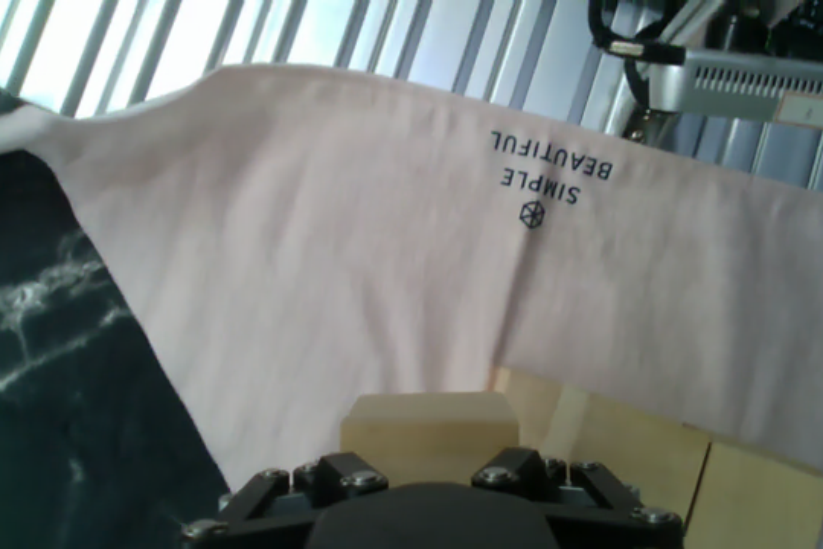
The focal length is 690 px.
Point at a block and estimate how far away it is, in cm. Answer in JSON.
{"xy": [761, 500], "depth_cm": 32.6}
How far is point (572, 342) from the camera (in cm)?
44.6
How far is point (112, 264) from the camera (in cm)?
44.5
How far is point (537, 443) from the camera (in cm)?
38.3
